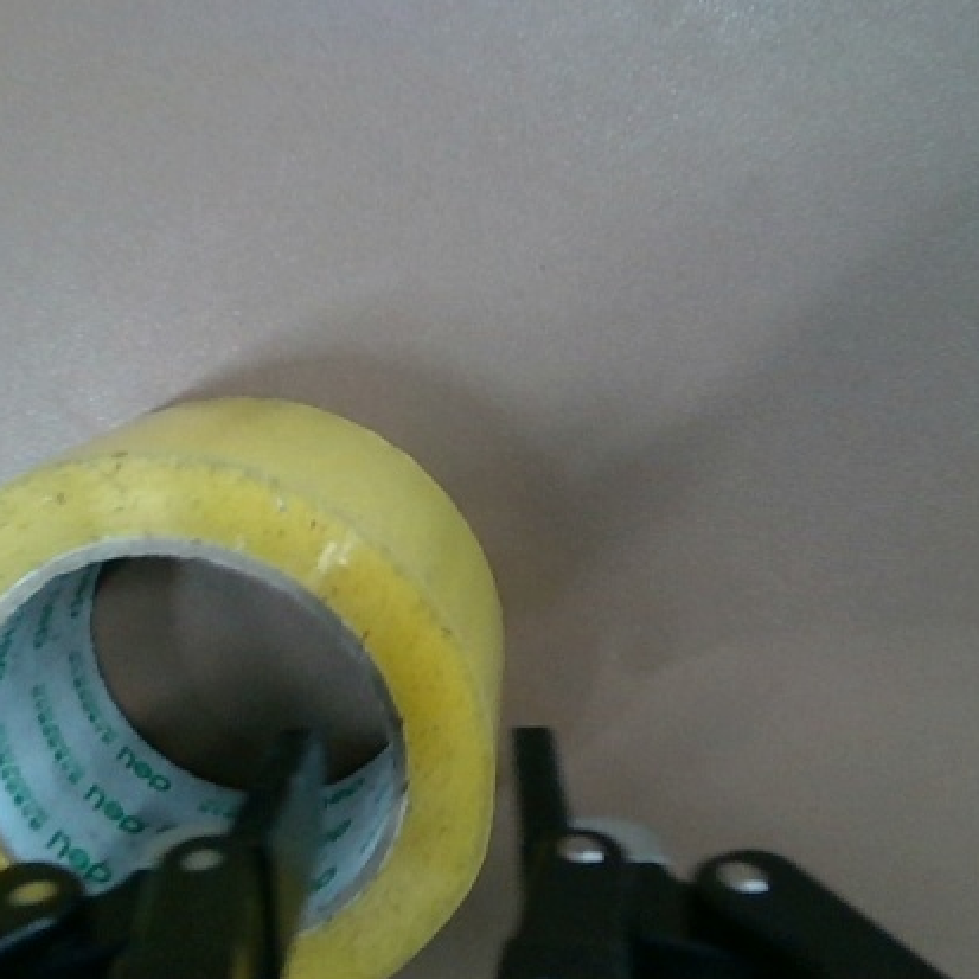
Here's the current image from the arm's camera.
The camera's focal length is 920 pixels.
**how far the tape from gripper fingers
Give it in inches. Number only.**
2.8

